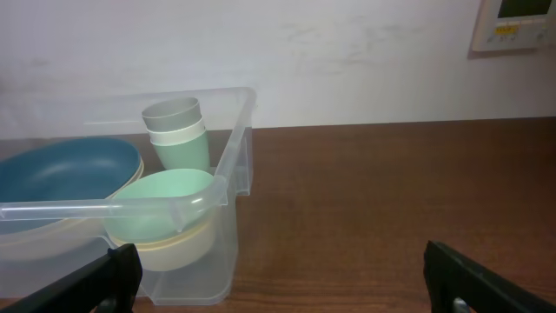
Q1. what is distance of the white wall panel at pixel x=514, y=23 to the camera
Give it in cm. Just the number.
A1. 48.6

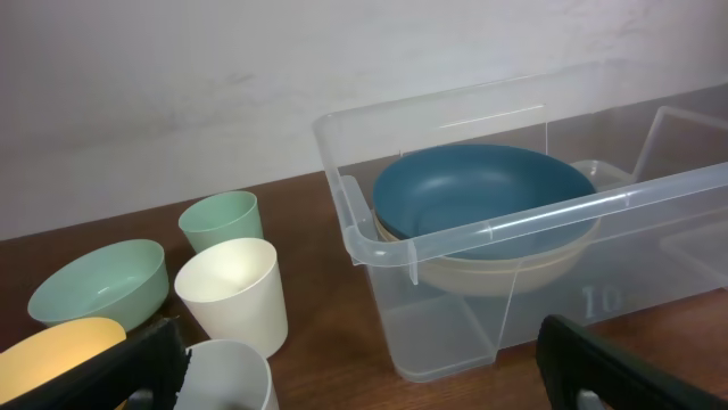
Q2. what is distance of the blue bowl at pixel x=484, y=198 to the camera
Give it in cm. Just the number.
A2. 41.4

